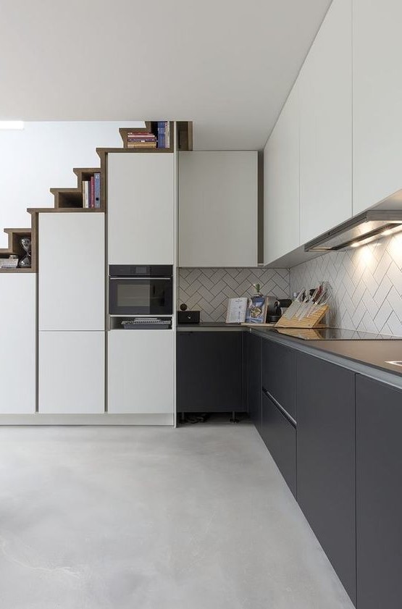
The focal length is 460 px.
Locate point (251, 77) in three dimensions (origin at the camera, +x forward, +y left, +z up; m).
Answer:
(2.93, -0.32, 1.46)

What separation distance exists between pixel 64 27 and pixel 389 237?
6.74ft

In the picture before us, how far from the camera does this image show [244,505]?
222 cm

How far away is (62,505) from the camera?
7.36 ft

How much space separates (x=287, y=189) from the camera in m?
3.17

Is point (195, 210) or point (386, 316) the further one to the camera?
point (195, 210)

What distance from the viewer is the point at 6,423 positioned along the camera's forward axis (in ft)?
12.4

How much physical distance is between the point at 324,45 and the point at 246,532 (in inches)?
91.8

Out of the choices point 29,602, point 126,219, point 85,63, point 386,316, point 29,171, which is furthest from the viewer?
point 29,171

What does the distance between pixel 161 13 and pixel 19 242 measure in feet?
7.42

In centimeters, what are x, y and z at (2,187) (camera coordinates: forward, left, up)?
(438, 190, 111)

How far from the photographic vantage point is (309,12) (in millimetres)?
2297

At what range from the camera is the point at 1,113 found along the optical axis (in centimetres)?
356

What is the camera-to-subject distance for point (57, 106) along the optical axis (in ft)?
11.2

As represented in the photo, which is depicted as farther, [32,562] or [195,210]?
[195,210]

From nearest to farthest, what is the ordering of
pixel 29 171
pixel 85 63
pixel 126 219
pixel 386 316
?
pixel 386 316 < pixel 85 63 < pixel 126 219 < pixel 29 171

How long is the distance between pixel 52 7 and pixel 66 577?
257cm

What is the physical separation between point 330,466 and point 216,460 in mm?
1421

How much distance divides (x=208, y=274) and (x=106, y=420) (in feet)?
5.35

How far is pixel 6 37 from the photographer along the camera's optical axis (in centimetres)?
256

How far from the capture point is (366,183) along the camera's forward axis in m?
1.75

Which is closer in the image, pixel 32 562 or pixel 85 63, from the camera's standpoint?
pixel 32 562

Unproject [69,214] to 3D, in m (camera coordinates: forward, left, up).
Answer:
(3.69, 1.06, 0.72)
